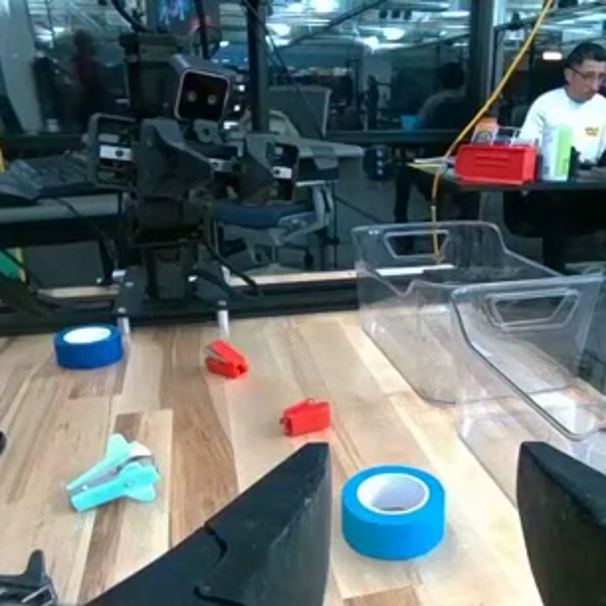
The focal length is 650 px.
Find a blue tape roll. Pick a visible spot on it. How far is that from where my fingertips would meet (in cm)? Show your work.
Where the fingertips would meet: at (432, 470), depth: about 10.9 cm
Blue tape roll: at (393, 494), depth: about 38.4 cm
Ahead = object depth - fingertip depth = 38.4 - 10.9 = 27.5 cm
Right of the fingertips: about 0.3 cm
Down from the fingertips: about 6.1 cm
Distance = sqrt(ahead^2 + right^2 + down^2) = sqrt(27.5^2 + 0.3^2 + 6.1^2) = 28.2 cm
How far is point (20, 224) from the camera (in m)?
1.094
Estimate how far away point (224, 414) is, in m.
0.528
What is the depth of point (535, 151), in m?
2.770
